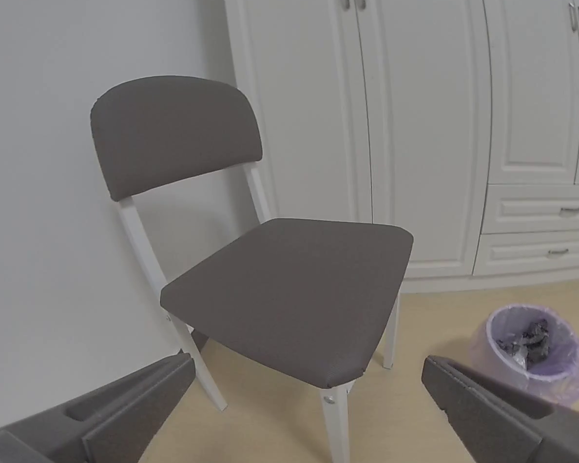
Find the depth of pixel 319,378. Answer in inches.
Its depth is about 8.6 inches.

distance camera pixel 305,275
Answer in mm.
I'd say 390 millimeters.

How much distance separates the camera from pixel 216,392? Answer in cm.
The camera is 57.3 centimeters from pixel 216,392.

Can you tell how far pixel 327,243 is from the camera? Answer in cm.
Somewhere near 48.0 centimeters.

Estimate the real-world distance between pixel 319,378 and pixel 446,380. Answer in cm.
Looks like 18.2 centimeters.

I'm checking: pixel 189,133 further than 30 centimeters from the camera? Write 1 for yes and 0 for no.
1

